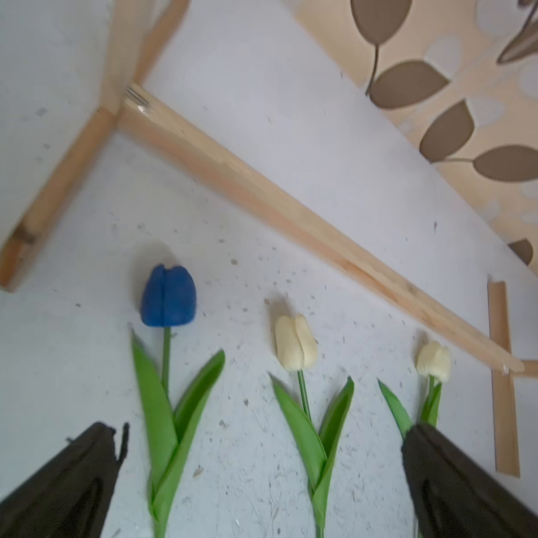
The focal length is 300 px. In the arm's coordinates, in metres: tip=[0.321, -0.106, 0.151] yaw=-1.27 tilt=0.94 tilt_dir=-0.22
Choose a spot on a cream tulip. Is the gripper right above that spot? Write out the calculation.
Cream tulip: pixel (295, 340)
Spot straight below the gripper: (153, 403)
Error right in the image ~ 0.103 m
Error up in the image ~ 0.040 m
Image right, in the arm's axes = (cos(yaw), sin(yaw)) = (cos(-1.27), sin(-1.27)) = (0.296, -0.955)
Image up, in the arm's axes = (-sin(yaw), cos(yaw)) = (0.955, 0.296)
Move = error right * image right + error up * image up = 0.103 * (0.296, -0.955) + 0.040 * (0.955, 0.296) = (0.069, -0.087) m
Target = tip + move = (0.321, -0.106) + (0.069, -0.087) = (0.390, -0.193) m
Distance to move = sqrt(0.069**2 + (-0.087)**2) = 0.111 m
Lined up (within 0.02 m)? 0.111 >= 0.02, so no
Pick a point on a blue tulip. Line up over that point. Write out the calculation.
Blue tulip: pixel (169, 292)
Spot straight below the gripper: (153, 403)
Error right in the image ~ -0.002 m
Error up in the image ~ 0.064 m
Image right, in the arm's axes = (cos(yaw), sin(yaw)) = (cos(-1.27), sin(-1.27)) = (0.296, -0.955)
Image up, in the arm's axes = (-sin(yaw), cos(yaw)) = (0.955, 0.296)
Move = error right * image right + error up * image up = -0.002 * (0.296, -0.955) + 0.064 * (0.955, 0.296) = (0.061, 0.021) m
Target = tip + move = (0.321, -0.106) + (0.061, 0.021) = (0.382, -0.085) m
Distance to move = sqrt(0.061**2 + 0.021**2) = 0.065 m
Already lined up (within 0.02 m)? 0.065 >= 0.02, so no
